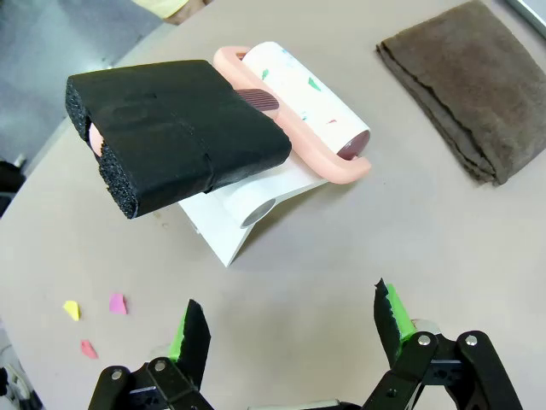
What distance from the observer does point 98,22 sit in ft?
3.352

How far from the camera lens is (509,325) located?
20.7 centimetres

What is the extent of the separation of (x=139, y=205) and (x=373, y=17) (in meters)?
0.287

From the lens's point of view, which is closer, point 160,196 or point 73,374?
point 160,196

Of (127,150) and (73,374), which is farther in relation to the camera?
(73,374)

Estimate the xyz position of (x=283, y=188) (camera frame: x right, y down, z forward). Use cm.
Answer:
(0.2, -1.8, 16.7)

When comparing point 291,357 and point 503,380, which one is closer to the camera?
point 503,380

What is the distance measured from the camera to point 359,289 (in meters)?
0.230

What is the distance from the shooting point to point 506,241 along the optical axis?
215mm

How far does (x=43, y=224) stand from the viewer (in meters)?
0.279

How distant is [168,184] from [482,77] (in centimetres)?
28.7

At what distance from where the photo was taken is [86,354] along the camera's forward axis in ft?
0.844

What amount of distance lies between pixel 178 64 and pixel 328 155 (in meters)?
0.100

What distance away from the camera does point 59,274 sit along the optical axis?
27.0 centimetres

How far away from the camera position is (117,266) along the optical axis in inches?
10.24

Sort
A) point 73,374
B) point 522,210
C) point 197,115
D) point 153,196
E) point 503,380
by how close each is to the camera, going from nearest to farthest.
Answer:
1. point 503,380
2. point 153,196
3. point 197,115
4. point 522,210
5. point 73,374

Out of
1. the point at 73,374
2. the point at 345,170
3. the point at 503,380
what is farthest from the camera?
the point at 73,374

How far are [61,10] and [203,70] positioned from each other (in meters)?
1.740

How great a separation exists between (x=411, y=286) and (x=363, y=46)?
0.713ft

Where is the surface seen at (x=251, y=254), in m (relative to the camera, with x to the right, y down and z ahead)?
(-0.022, 0.027, 0.244)

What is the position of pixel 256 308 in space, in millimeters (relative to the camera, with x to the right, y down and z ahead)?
(-18, 70, 239)

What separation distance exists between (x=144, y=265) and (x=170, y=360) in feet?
0.603

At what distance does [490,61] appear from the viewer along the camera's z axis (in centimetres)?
22.4
